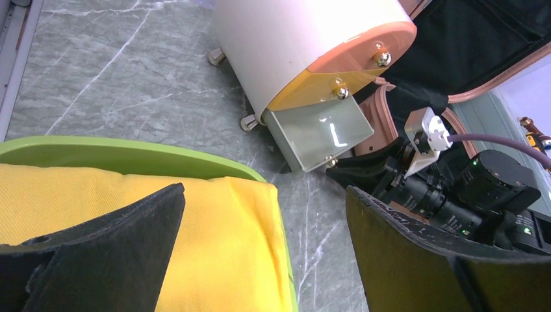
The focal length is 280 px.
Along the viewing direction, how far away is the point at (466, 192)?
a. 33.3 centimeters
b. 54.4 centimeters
a.

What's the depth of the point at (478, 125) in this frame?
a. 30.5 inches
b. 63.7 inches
a.

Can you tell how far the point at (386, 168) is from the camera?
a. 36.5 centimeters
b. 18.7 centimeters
a.

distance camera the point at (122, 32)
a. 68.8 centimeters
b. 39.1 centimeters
b.

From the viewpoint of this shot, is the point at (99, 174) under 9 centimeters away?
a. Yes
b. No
b.

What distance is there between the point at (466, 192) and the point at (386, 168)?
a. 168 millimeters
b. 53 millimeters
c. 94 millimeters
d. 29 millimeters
c.

